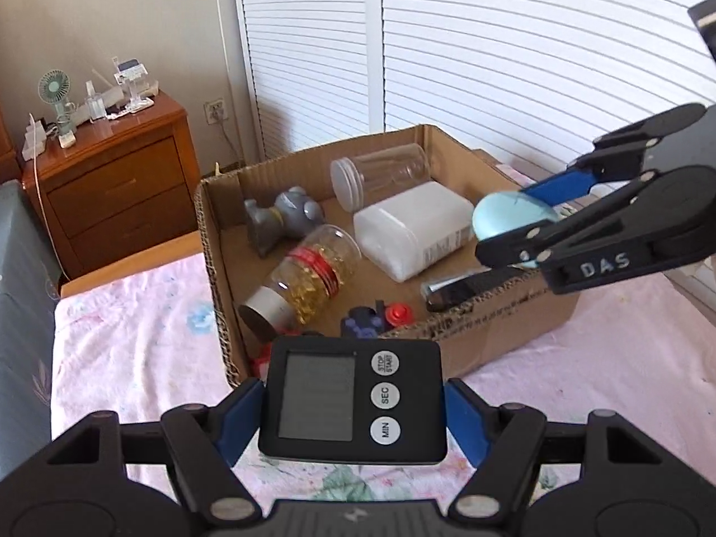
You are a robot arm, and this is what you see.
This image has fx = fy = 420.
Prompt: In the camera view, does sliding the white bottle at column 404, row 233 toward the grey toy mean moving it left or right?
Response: Left

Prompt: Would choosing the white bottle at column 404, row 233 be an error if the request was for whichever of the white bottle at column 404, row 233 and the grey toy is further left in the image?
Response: Yes

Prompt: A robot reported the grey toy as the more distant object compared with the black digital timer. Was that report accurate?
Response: Yes

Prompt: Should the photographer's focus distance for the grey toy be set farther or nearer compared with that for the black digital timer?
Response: Farther

